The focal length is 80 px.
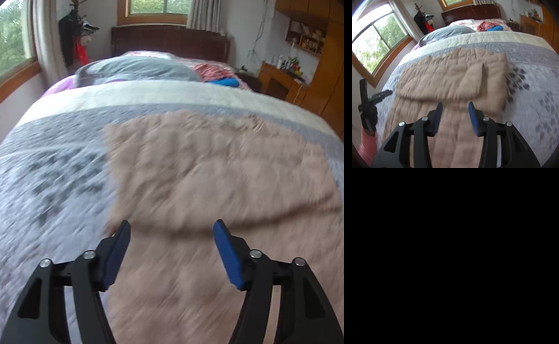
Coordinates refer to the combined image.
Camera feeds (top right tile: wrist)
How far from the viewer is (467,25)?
1471 mm

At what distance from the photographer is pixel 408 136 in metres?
0.060

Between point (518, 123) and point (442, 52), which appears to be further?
point (442, 52)

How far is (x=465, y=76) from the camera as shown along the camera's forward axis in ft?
0.776

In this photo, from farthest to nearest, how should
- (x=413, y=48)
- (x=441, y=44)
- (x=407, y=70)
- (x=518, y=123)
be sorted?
(x=413, y=48)
(x=441, y=44)
(x=407, y=70)
(x=518, y=123)

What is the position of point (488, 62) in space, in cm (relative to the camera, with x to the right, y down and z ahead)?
(11.4, -7.8, 24.8)

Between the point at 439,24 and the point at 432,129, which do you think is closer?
the point at 432,129

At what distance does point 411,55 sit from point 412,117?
666mm

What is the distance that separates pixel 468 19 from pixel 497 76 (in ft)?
7.444

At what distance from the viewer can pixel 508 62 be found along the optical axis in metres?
0.236

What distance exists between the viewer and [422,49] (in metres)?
0.612

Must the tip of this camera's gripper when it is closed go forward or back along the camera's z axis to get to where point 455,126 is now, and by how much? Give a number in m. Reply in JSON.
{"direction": "forward", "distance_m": 0.044}

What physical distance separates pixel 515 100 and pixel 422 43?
1141 mm

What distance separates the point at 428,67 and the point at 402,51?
1570 millimetres

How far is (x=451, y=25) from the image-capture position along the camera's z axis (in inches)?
68.31

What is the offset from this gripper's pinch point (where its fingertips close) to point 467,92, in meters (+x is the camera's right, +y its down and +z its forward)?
(0.030, -0.015, 0.076)

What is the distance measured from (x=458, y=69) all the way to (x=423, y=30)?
2.204m

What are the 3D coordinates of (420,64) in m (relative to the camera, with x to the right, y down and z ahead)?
(-0.200, -0.113, 0.401)

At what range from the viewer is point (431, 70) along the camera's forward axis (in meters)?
0.316

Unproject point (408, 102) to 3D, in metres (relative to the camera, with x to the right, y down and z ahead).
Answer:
(-0.193, 0.072, 0.277)

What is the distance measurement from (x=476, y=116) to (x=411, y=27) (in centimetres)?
213.3

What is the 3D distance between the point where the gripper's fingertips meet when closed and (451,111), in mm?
80

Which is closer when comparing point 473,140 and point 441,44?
point 473,140

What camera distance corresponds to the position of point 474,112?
91 millimetres

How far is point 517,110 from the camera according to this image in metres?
0.151

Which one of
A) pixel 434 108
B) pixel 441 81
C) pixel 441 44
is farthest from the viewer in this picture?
pixel 441 44

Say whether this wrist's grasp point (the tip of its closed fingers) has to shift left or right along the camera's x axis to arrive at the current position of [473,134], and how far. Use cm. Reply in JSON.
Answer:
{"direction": "right", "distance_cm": 3.9}
